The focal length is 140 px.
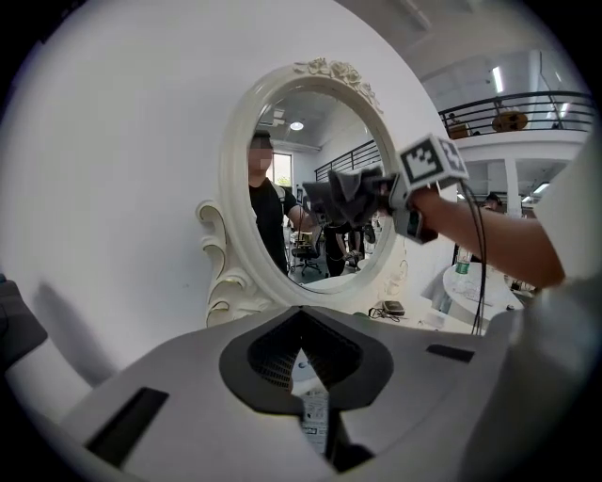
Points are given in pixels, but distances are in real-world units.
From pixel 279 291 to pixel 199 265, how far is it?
164 millimetres

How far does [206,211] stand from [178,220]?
78 millimetres

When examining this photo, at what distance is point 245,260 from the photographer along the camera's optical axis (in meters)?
0.230

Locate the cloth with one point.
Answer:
[343,193]

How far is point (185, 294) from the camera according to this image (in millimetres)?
230

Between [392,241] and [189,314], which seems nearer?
[189,314]

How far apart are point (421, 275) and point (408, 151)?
720 mm

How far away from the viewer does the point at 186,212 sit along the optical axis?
0.216 m

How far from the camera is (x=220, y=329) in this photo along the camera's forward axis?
0.067m

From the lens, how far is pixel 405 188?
174 millimetres

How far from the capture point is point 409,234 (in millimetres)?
203

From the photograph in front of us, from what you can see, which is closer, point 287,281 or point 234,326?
point 234,326

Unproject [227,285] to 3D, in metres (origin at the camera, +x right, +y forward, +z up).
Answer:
(-0.130, 0.230, -0.083)

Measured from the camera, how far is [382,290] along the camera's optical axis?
42.4cm

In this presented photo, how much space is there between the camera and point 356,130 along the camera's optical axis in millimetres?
3678

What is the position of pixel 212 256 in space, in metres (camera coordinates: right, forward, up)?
(-0.168, 0.244, -0.033)

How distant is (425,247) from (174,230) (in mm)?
926

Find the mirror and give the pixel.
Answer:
[282,170]

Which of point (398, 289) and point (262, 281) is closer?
point (262, 281)
